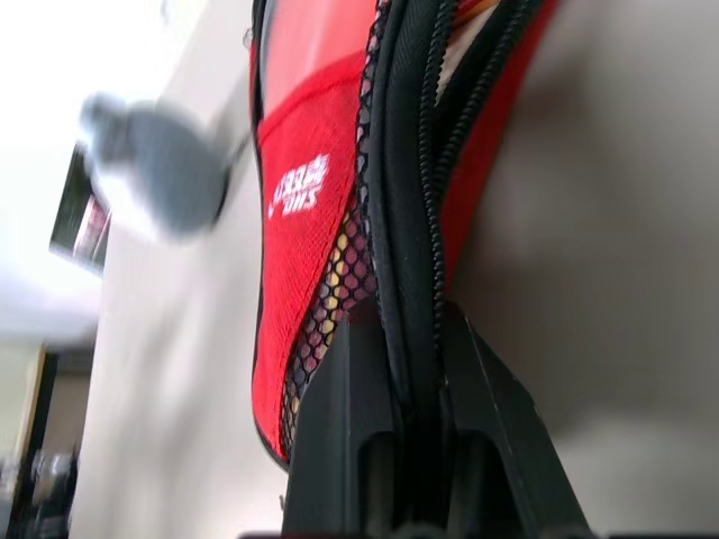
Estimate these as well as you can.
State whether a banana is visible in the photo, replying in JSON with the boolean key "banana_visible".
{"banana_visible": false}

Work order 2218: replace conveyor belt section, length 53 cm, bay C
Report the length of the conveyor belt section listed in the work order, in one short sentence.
The conveyor belt section is listed as 53 cm long.

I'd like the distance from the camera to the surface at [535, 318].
4.1 in

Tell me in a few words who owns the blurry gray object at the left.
Can't tell from the photo

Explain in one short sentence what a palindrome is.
A palindrome is a word or phrase that reads the same forwards and backwards.

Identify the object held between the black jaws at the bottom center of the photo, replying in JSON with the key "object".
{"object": "zippered pouch"}

